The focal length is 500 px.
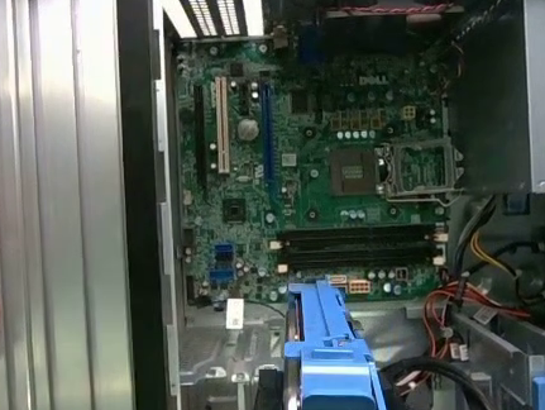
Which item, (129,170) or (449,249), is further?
(449,249)

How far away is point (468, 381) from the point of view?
37.6 centimetres

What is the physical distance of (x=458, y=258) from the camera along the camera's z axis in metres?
0.452

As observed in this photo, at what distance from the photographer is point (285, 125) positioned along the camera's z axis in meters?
0.460

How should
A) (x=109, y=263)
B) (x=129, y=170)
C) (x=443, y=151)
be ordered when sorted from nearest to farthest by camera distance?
(x=129, y=170) → (x=443, y=151) → (x=109, y=263)

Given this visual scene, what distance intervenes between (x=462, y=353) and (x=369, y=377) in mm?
339

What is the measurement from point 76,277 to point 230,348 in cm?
18.7

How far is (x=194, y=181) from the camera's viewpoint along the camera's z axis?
0.460 meters

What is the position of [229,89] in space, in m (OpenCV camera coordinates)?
(-0.039, -0.105, 0.457)

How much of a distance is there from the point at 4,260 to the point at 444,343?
0.418m

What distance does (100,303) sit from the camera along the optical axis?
484 mm

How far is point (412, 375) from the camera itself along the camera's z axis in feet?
1.390

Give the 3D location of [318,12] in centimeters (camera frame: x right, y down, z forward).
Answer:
(3.1, -13.0, 33.6)

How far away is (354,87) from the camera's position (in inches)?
18.04

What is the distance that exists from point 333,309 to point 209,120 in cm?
30.3

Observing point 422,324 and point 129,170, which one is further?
point 422,324

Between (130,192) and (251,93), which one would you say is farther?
(251,93)

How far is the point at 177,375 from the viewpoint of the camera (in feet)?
1.030

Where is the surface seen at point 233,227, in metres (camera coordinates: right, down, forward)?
(-0.036, 0.020, 0.461)

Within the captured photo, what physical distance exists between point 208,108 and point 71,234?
18.0 centimetres

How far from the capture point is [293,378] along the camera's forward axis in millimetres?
130

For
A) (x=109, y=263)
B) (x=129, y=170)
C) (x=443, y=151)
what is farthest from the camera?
(x=109, y=263)

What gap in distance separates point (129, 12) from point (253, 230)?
222mm
